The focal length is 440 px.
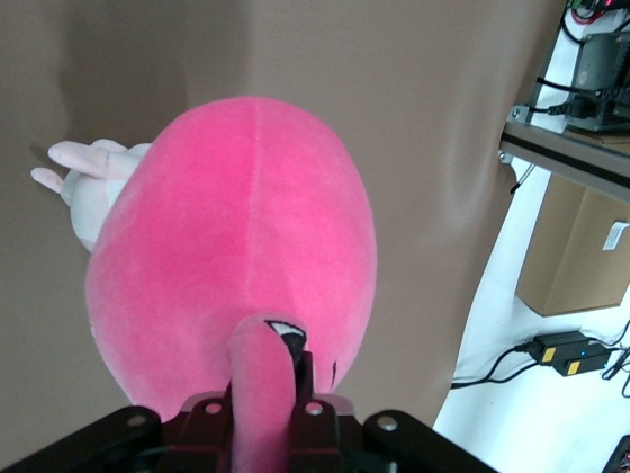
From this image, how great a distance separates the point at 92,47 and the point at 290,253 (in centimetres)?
37.3

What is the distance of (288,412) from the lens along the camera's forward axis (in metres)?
0.117

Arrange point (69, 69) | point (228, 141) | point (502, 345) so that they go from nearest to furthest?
point (228, 141) < point (69, 69) < point (502, 345)

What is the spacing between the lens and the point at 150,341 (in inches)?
6.51

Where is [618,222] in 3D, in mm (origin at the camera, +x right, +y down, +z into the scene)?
(455, -21, 660)

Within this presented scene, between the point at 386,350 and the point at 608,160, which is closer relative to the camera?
the point at 608,160

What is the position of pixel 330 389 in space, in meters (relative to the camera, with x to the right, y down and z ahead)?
(0.006, 0.059, 0.170)

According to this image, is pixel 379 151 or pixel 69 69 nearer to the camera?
pixel 69 69

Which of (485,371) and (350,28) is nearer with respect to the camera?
(350,28)

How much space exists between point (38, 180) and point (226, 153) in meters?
0.352

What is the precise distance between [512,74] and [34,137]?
0.563 meters

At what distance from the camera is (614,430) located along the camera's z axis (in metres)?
1.020

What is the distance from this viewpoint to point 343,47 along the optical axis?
1.582 feet

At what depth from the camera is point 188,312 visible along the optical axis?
163mm

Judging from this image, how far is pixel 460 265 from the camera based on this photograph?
66.8cm

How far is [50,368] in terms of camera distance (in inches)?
21.40

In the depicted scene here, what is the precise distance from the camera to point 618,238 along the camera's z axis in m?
0.674

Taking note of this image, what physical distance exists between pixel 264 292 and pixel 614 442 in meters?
1.230

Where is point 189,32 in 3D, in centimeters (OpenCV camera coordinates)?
(-12.7, -20.7, 43.3)

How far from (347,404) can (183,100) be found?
41.1 centimetres

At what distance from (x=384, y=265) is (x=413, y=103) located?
0.225 metres

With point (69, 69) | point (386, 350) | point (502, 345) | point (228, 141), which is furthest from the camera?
point (502, 345)

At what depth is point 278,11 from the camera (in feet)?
1.469
